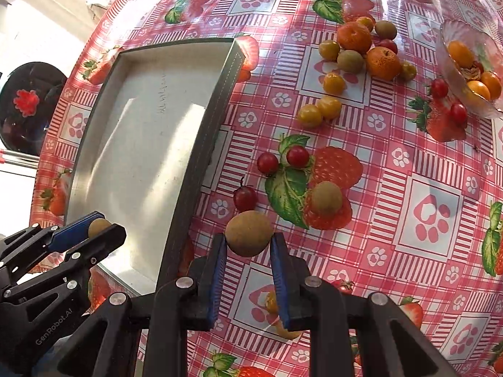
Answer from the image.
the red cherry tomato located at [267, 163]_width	2.0cm.
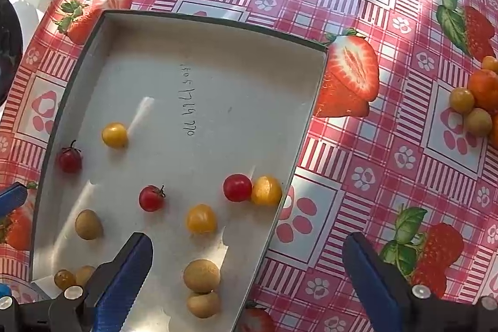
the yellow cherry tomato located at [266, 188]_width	2.1cm.
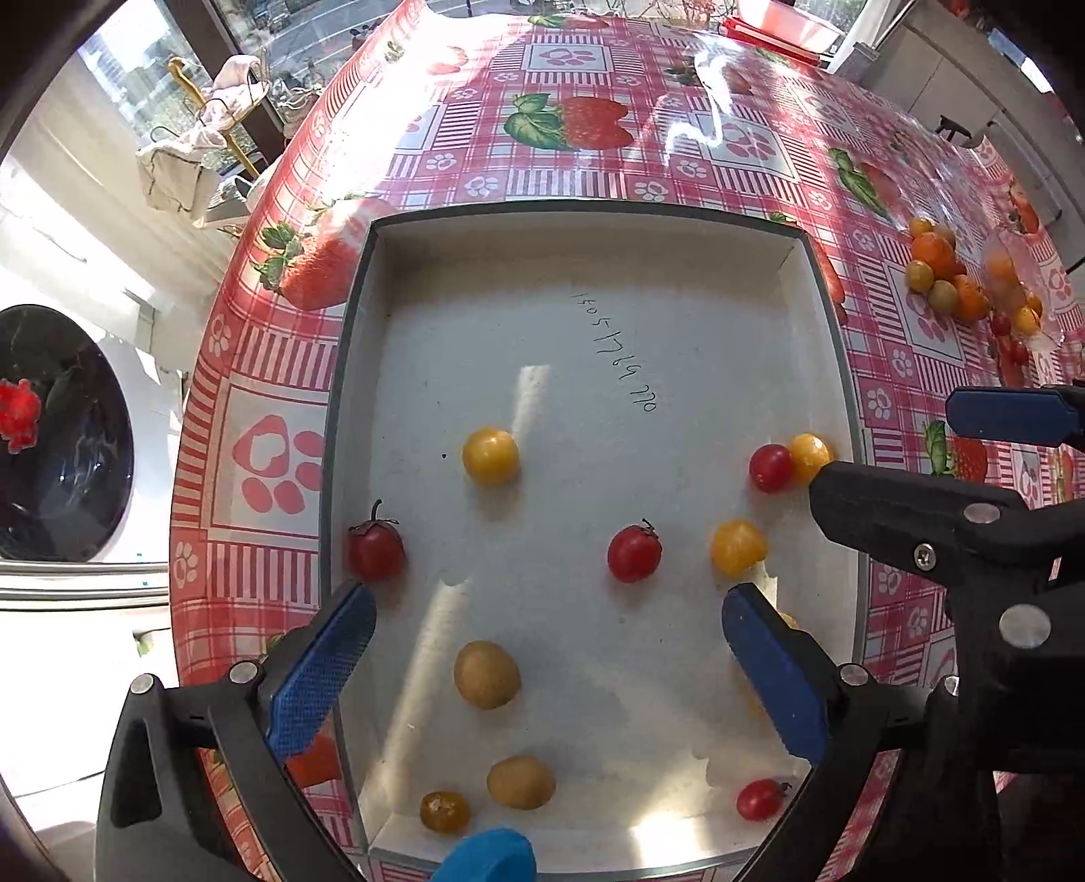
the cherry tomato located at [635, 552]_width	2.1cm.
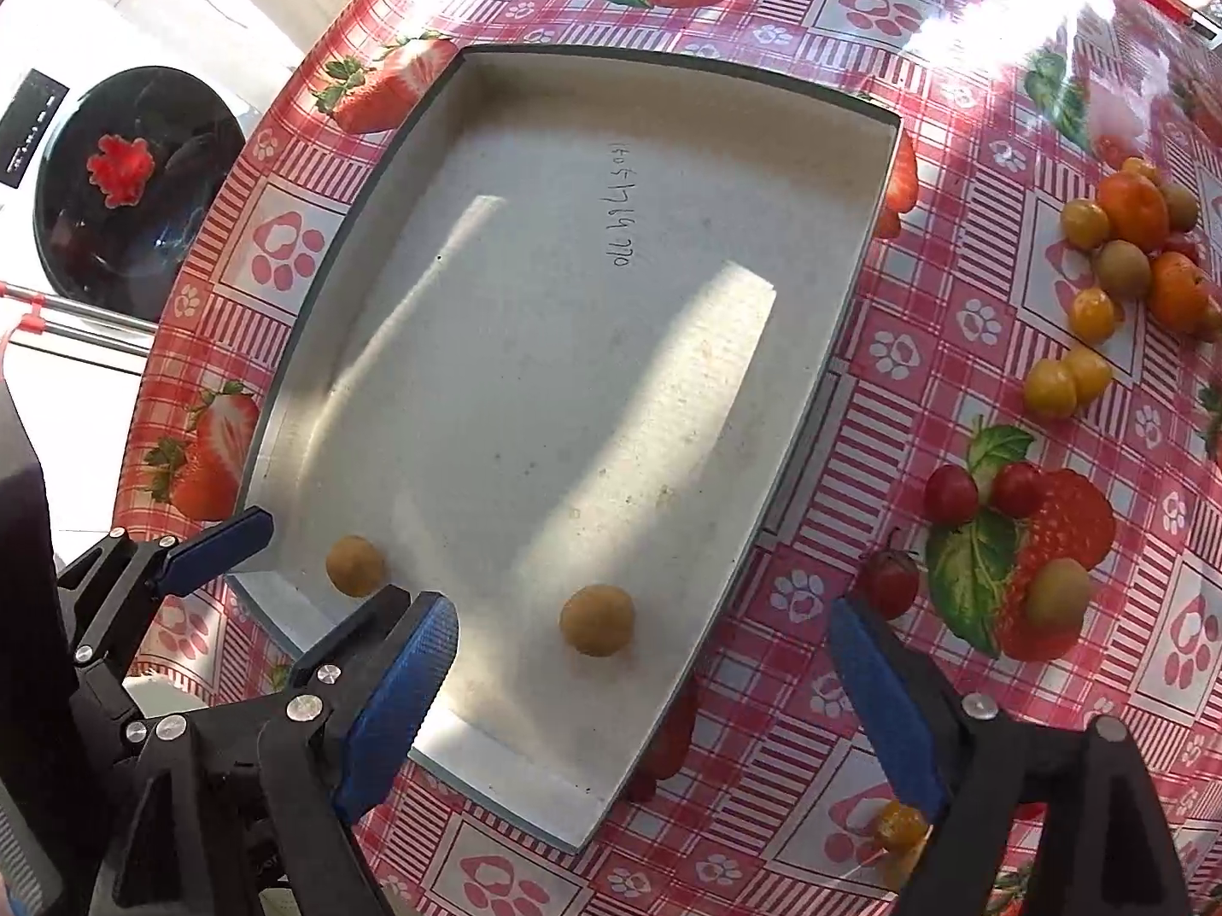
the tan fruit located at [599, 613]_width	2.5cm.
